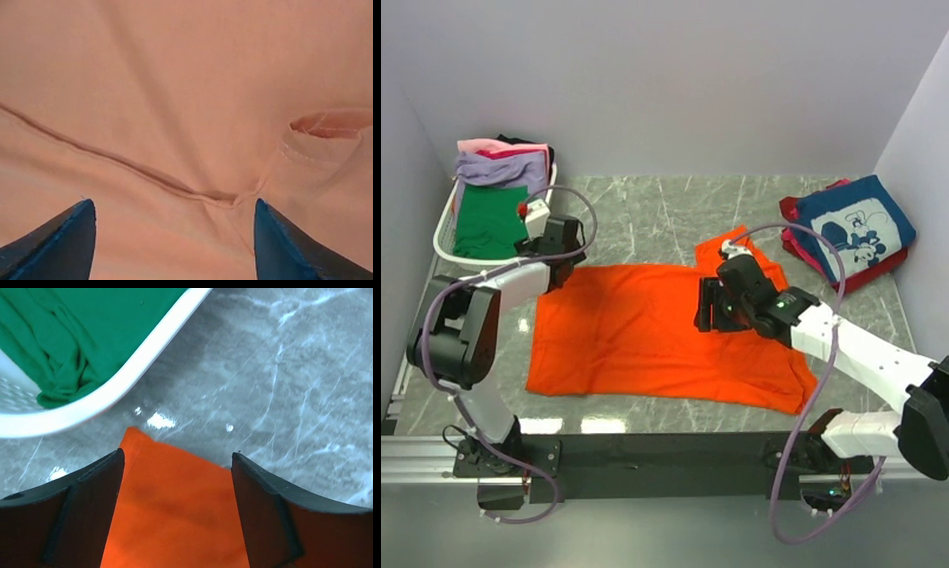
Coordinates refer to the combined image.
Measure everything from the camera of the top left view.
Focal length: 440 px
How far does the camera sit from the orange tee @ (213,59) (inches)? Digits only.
9.5
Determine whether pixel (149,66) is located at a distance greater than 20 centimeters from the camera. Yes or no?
Yes.
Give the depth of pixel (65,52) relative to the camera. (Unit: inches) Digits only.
10.6
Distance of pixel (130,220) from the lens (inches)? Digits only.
10.9
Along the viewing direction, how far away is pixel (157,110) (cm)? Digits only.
25.8
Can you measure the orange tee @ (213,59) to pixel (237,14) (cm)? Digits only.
2.7
